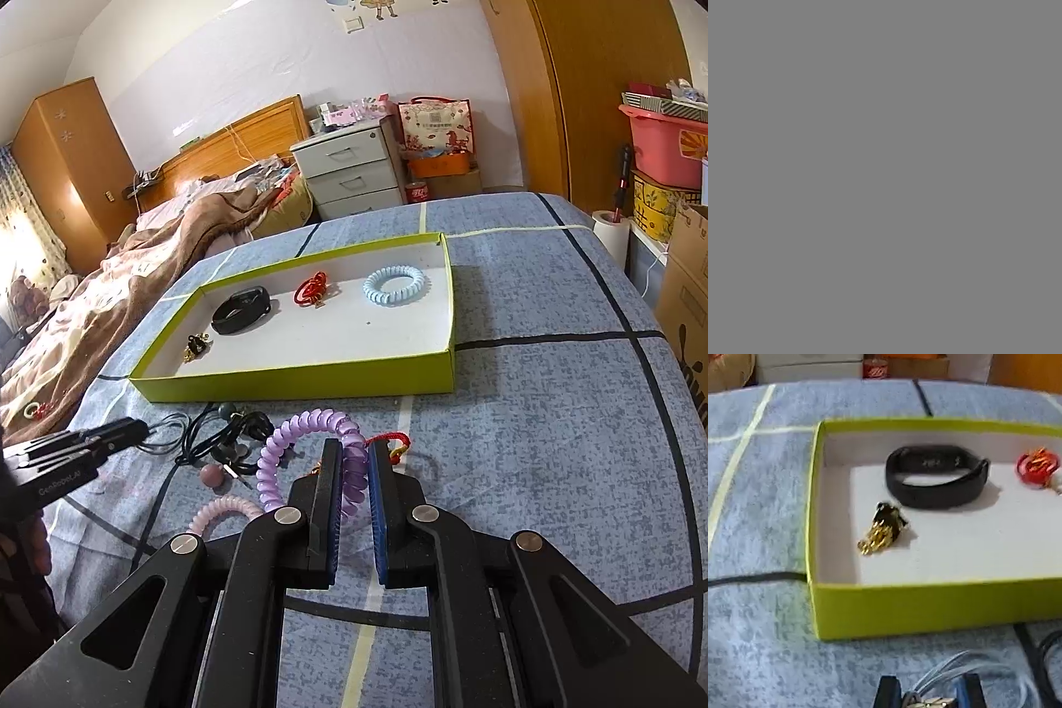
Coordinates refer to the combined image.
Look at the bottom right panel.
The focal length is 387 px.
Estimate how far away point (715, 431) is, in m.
0.276
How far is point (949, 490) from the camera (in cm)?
21.7
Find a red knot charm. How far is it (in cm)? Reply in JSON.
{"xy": [1038, 466], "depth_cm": 25.7}
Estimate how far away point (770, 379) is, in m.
1.137
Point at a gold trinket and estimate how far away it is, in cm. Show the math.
Pixel: (884, 529)
Edges: (872, 553), (896, 507)
Span in the image = √((896 - 872)² + (553 - 507)²) = 52 px
Real span ≈ 2.7 cm
Depth = focal length × real span / span in the image = 387 × 2.7 / 52 = 20.1 cm
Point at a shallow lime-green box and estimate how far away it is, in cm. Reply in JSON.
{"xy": [1027, 598], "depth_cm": 15.9}
